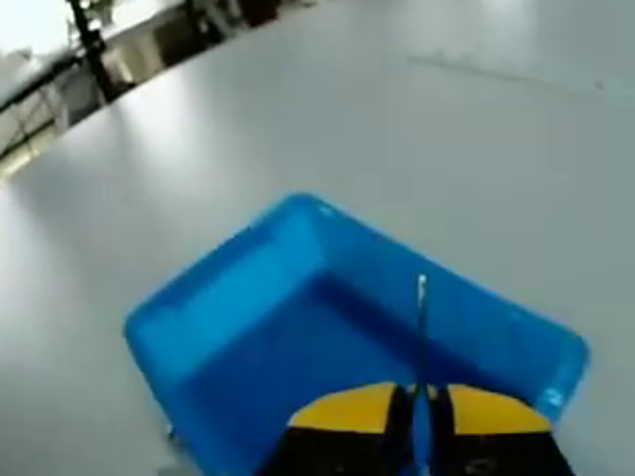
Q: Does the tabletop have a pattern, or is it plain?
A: mostly plain, with a faint line
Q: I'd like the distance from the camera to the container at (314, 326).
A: Approximately 9.1 inches.
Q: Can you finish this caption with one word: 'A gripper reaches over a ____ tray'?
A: Blue
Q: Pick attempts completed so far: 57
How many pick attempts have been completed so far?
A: 57 pick attempts
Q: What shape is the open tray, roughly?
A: rectangular with rounded corners
